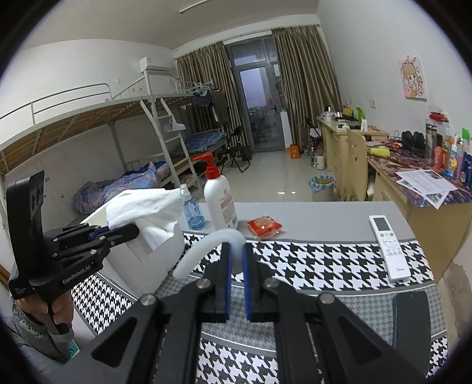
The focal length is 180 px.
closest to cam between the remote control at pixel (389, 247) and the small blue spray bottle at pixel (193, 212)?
The remote control, it seems.
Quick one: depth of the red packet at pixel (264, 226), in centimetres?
The camera is 40.3 centimetres from the red packet at pixel (264, 226).
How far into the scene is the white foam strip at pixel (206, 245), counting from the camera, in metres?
I'd estimate 0.138 metres.
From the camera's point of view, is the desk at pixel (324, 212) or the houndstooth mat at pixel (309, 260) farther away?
I think the desk.
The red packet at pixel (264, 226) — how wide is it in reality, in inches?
About 2.4 inches, judging by the image.
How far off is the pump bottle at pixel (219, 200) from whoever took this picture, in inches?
About 15.2 inches from the camera.
